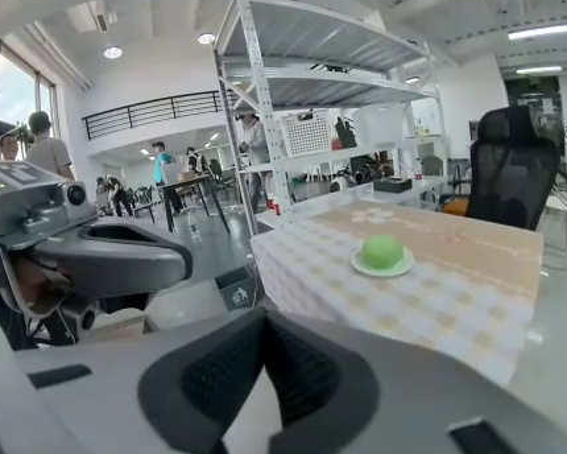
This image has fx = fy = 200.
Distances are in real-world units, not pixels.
What's the length of the vector from point (364,294) to point (193,46)? No need to be exact. Spell it out.
seven hundred sixty-four centimetres
distance from camera to point (435,254)? No need to be exact. Spell it out.
forty-six centimetres
When you look at this picture and think about how far things are from the camera, which would you say is nearer, point (202,66) or point (358,98)?
point (358,98)
How far does point (193,46) lie from the point of view of this shot? No need to be exact. Spell it out.
four hundred forty-three centimetres
What's the depth of point (387,218) in this frame? No need to be exact. Spell it out.
seventy-three centimetres
Say the depth of point (364,294). No need to be exact. Spell it out.
forty centimetres
Not the pixel distance, the real one: how far is point (202,66) from point (276,83)? No need to be exact. Spell it out.
six hundred forty-six centimetres
